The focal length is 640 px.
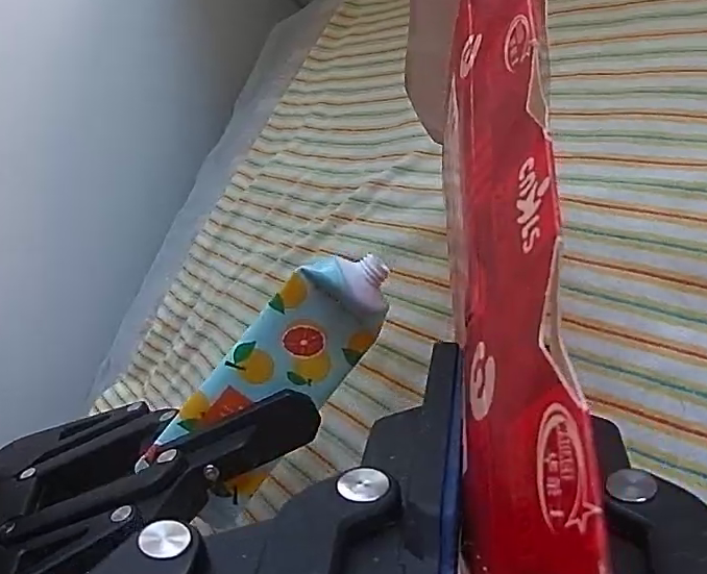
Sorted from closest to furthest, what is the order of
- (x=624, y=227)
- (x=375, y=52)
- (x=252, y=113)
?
(x=624, y=227) < (x=375, y=52) < (x=252, y=113)

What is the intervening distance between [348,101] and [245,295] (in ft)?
0.398

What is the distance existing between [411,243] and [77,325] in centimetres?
43.1

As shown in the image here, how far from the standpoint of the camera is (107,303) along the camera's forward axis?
569 millimetres

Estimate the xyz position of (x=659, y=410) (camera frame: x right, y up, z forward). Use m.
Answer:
(0.070, -0.031, 0.137)

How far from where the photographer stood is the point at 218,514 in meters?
0.171

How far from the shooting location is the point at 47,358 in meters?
0.546

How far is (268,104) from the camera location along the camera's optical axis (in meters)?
0.440

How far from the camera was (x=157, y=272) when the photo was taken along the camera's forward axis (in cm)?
47.5

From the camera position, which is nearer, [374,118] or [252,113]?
[374,118]

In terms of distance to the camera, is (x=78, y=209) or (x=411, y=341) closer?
(x=411, y=341)

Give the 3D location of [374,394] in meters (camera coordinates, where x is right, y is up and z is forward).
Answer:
(0.006, -0.036, 0.215)

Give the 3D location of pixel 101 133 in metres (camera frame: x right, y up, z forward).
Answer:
(-0.232, 0.128, 0.539)

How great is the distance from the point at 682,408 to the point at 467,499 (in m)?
0.073

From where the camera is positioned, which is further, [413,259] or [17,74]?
[17,74]

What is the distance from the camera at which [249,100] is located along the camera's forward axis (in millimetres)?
491

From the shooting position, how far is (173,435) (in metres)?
0.182

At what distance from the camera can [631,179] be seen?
0.565ft

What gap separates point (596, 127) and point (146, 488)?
0.175 m

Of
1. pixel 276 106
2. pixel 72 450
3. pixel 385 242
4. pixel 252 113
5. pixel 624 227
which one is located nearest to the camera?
pixel 624 227

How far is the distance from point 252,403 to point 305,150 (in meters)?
0.210

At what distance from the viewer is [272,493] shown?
0.227 metres

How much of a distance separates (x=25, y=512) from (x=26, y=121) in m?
0.429
